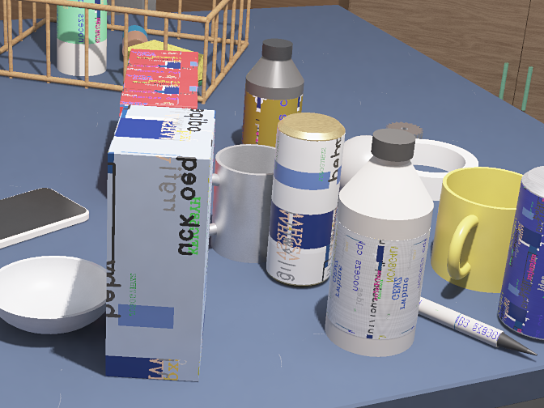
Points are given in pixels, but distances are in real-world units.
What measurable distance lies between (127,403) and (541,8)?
2208 mm

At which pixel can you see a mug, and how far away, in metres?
(475, 227), 0.890 metres

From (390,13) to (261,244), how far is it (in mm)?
2010

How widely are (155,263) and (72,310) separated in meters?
0.135

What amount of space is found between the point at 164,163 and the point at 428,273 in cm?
32.3

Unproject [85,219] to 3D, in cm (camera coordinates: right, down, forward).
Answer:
(-16.5, 1.4, 97.3)

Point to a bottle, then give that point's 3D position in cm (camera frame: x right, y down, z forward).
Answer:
(380, 251), at (7.5, 3.3, 77.3)

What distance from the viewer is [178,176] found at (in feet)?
2.287

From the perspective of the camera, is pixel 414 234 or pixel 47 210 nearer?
pixel 414 234

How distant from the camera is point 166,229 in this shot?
0.713m

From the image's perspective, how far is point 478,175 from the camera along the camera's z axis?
956 millimetres

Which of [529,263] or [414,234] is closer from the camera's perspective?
[414,234]

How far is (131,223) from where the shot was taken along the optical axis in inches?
27.98

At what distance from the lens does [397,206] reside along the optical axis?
764 millimetres

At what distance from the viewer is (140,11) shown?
1.241 metres

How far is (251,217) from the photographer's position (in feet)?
2.983

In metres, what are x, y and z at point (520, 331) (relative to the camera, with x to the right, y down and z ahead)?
(0.189, 0.097, 0.845)

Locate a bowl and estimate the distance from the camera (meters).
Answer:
(48, 294), 0.847 meters

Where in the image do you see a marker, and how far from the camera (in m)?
(469, 326), 0.838 m

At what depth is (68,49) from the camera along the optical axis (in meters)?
1.320
